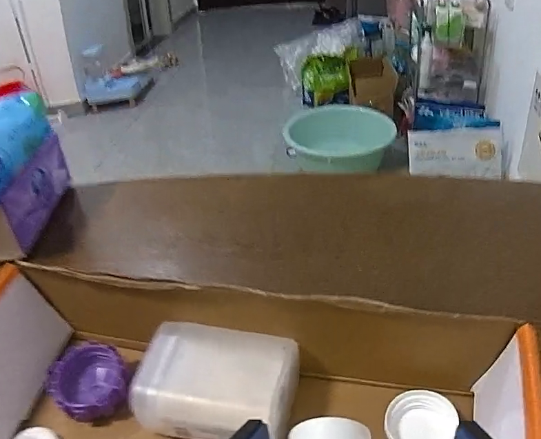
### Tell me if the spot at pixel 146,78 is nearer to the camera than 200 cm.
nope

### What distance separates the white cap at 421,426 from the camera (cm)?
25.3 cm

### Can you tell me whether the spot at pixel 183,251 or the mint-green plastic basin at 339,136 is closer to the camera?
the spot at pixel 183,251

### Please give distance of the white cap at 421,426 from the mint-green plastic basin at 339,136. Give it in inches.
69.0 in

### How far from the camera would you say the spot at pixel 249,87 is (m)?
2.870 m

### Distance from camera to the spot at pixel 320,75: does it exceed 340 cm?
nope

